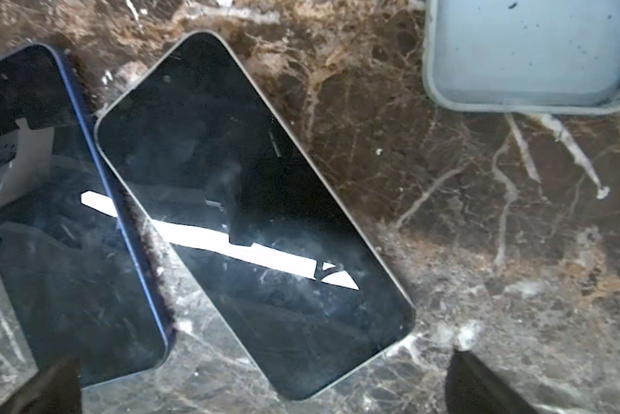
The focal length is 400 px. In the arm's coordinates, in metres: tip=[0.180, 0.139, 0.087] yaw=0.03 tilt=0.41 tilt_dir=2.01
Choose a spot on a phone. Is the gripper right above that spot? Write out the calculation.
Phone: pixel (16, 120)
Going straight down, the gripper lands at: (289, 259)
Error right in the picture ≈ -0.121 m
Error up in the picture ≈ 0.055 m
Picture right, in the arm's axes = (cos(yaw), sin(yaw)) = (cos(0.03), sin(0.03)) = (1.000, 0.030)
Picture up, in the arm's axes = (-sin(yaw), cos(yaw)) = (-0.030, 1.000)
Move = error right × picture right + error up × picture up = -0.121 × (1.000, 0.030) + 0.055 × (-0.030, 1.000) = (-0.123, 0.051) m
Target = tip + move = (0.180, 0.139) + (-0.123, 0.051) = (0.057, 0.190) m
Length of the move = √((-0.123)² + 0.051²) = 0.133 m
Lined up (within 0.02 m)? 0.133 ≥ 0.02, so no
